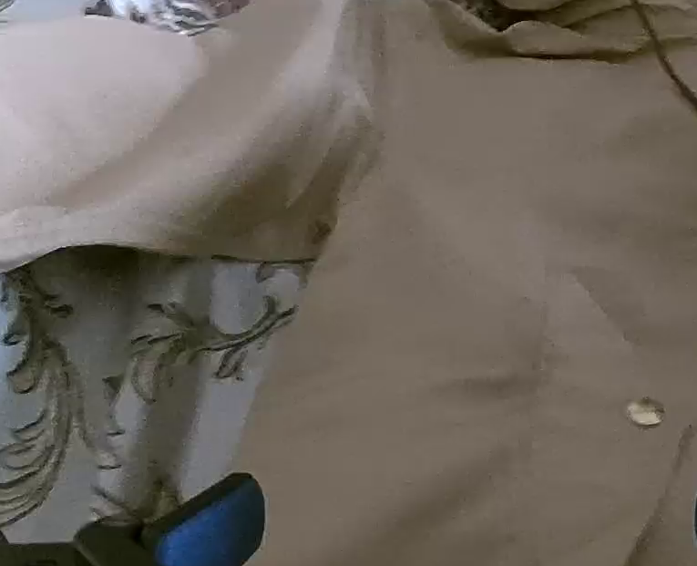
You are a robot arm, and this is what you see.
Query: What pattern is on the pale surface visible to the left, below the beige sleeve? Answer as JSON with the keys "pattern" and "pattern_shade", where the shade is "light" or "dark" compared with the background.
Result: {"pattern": "curling leaves and scrolls", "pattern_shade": "dark"}
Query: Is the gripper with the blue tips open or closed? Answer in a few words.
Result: It is open
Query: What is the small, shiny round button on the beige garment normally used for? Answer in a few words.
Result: Fastening the garment
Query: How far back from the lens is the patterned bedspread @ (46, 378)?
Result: Approximately 25.5 centimeters
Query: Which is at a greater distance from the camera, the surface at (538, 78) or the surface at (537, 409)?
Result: The surface at (538, 78)
